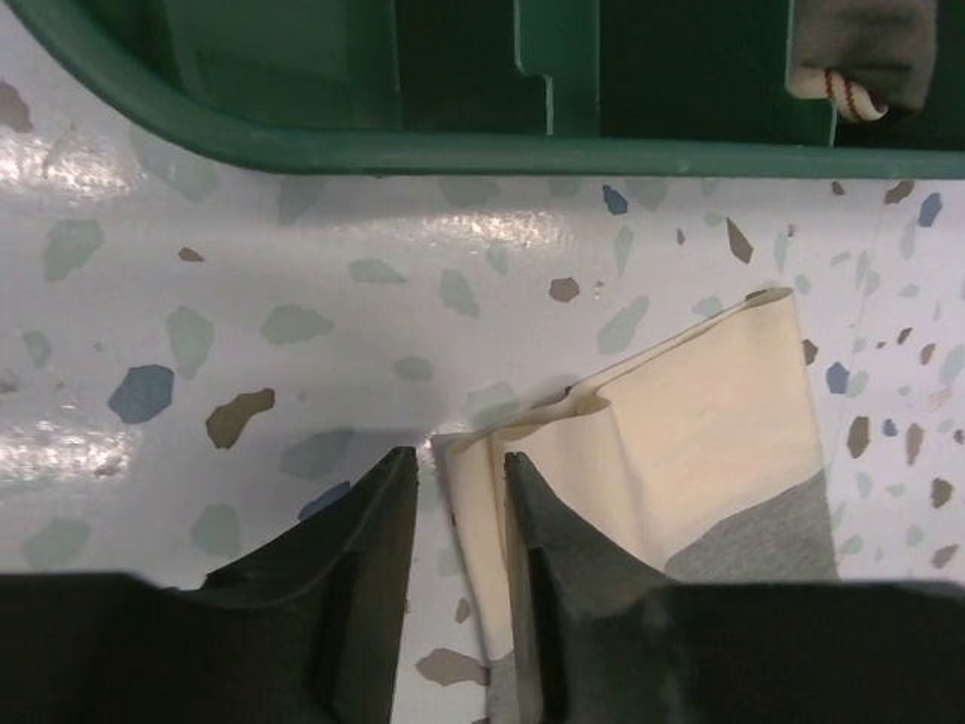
end effector tip to the cloth at (685, 448) distance: 100 millimeters
the green tray at (287, 86) left/right from fingers: Left by 40 millimeters
